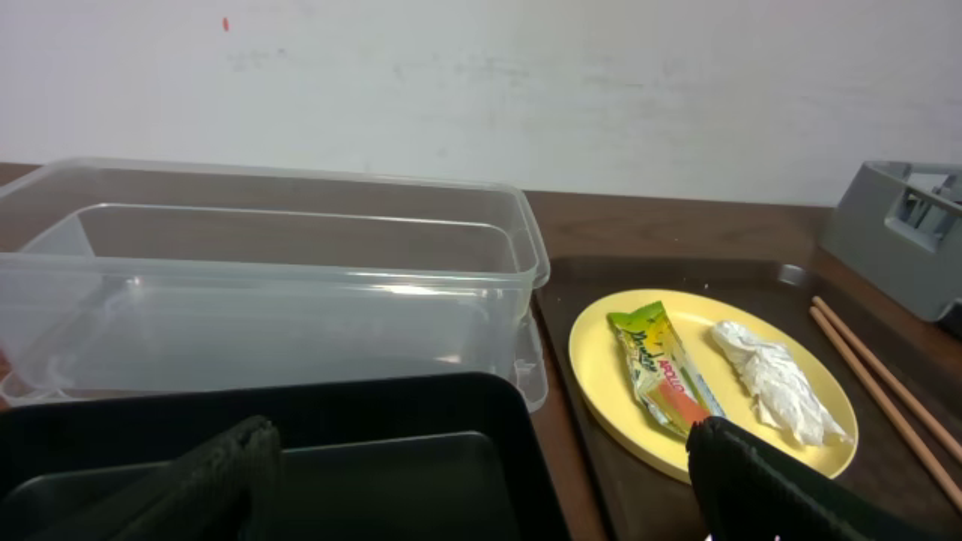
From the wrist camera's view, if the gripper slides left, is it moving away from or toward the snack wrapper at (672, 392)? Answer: Away from.
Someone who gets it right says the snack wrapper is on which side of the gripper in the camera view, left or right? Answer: Right.
